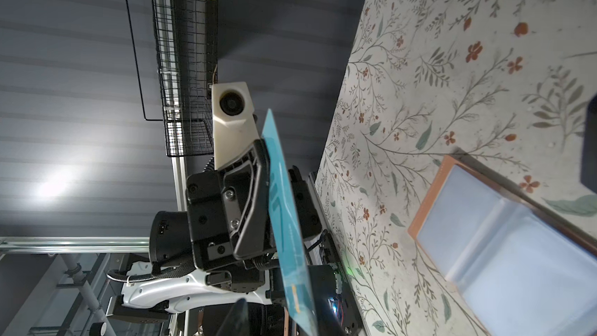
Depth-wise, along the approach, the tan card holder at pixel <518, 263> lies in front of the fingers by 73 millimetres.
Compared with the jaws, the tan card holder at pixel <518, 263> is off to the right.
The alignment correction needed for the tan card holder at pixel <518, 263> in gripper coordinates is 179 millimetres right and 47 millimetres down.
